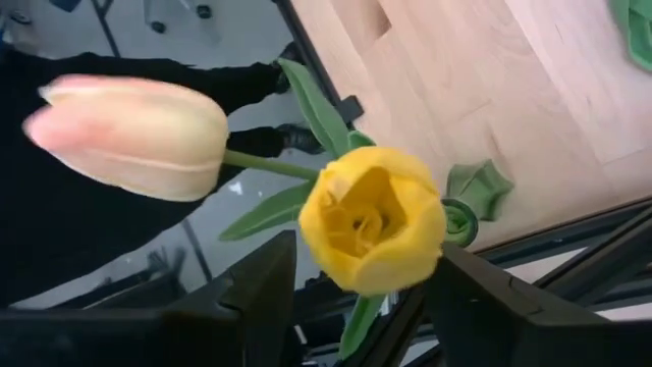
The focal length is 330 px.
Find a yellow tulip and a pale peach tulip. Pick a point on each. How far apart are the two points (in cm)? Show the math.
Yellow tulip: pixel (372, 220), depth ≈ 7.0 cm
Pale peach tulip: pixel (132, 133), depth ≈ 8.5 cm
Gap in the image plane ≈ 6.4 cm
Depth gap = 8.5 - 7.0 = 1.5 cm
Total distance = sqrt(gap in the image plane^2 + depth gap^2) = sqrt(6.4^2 + 1.5^2) = 6.6 cm
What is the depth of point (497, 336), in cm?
6.3
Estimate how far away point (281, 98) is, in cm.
150.0
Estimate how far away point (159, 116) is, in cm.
8.7
